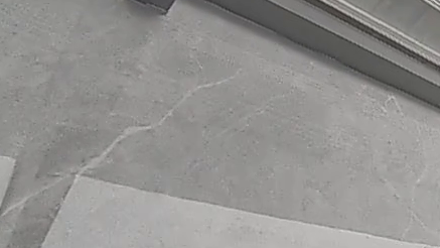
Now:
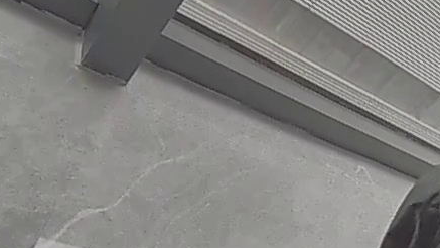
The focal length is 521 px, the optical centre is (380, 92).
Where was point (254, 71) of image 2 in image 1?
[288, 1]
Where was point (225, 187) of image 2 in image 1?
[260, 111]
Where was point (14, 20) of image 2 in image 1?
out of view
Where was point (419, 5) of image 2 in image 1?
out of view
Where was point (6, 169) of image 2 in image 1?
[55, 94]
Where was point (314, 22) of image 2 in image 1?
out of view
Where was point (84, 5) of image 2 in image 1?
out of view
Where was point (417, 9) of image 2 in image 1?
out of view
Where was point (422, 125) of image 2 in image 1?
out of view
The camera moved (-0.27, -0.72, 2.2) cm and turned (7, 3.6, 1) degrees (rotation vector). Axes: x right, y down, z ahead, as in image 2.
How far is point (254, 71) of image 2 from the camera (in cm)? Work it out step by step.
Match in image 1: (288, 1)
Lens distortion: small
With the camera's turn undone = (288, 1) rotated by (-7, -3.6, -1) degrees = (254, 67)
Parallax in y = 67 - 71 = -4 px, too small to triangulate
Estimated depth ≈ 79.6 cm
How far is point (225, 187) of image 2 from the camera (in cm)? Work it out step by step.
Match in image 1: (260, 111)
Lens distortion: too large to triangulate
Estimated depth ≈ 59.8 cm
